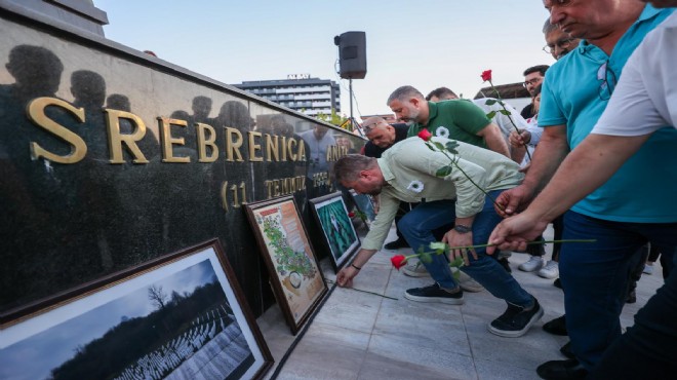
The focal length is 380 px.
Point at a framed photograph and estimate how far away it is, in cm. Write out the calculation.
Position in the image: (288, 258)
Edge pixels: (270, 200), (307, 318)
Apparent size = √((307 - 270)² + (318 - 200)²) = 124 px
True size ≈ 56.2 cm
Distance = focal length · true size / apparent size = 380 · 56.2 / 124 = 172.2 cm
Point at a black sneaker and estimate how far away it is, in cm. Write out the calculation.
Position in the image: (434, 295)
Edge pixels: (404, 293), (462, 297)
Apparent size = √((462 - 404)² + (297 - 293)²) = 58 px
True size ≈ 28.8 cm
Distance = focal length · true size / apparent size = 380 · 28.8 / 58 = 188.7 cm
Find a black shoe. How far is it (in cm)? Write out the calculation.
Position in the image: (516, 320)
Edge pixels: (490, 332), (542, 308)
Apparent size = √((542 - 490)² + (332 - 308)²) = 57 px
True size ≈ 24.0 cm
Distance = focal length · true size / apparent size = 380 · 24.0 / 57 = 160.0 cm
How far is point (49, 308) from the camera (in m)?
0.89
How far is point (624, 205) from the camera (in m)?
1.09
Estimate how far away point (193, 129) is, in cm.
133.5
